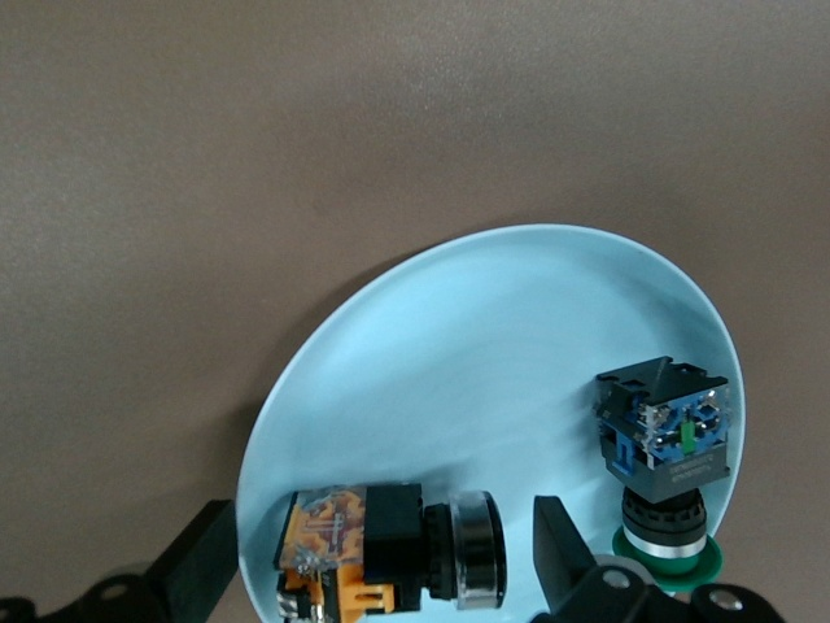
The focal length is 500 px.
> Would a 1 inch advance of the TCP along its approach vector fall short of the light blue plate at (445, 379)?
no
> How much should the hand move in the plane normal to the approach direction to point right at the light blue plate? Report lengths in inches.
0.8 inches to the right, then 1.6 inches up
